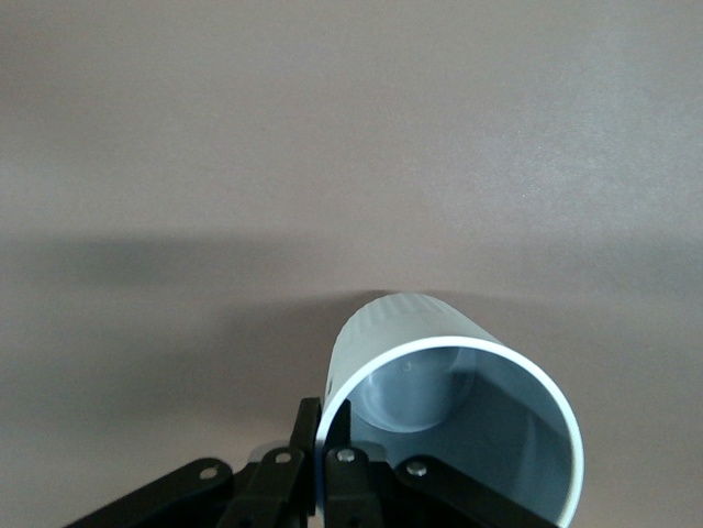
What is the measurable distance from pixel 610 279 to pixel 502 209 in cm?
7.0

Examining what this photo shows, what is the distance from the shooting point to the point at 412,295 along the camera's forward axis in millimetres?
225

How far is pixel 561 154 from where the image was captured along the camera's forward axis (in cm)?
22.2

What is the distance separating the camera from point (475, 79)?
21.9 centimetres

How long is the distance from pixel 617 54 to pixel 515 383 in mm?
176

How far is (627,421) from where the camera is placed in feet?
0.776

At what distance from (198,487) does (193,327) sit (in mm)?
146

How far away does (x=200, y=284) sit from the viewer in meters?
0.235

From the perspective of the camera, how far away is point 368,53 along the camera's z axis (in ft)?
0.721

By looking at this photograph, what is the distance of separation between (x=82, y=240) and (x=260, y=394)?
0.131 m

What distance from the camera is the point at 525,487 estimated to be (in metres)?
0.147

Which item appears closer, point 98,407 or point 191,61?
point 191,61

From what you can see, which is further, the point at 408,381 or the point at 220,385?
the point at 220,385

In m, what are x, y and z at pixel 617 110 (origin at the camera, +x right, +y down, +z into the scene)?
(0.136, -0.080, 0.218)

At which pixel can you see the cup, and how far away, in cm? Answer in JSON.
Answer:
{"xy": [445, 424], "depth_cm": 21.4}

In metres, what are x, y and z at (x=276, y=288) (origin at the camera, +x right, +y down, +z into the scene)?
(-0.043, 0.013, 0.234)

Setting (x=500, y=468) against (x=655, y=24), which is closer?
(x=500, y=468)

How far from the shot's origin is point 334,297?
0.767ft
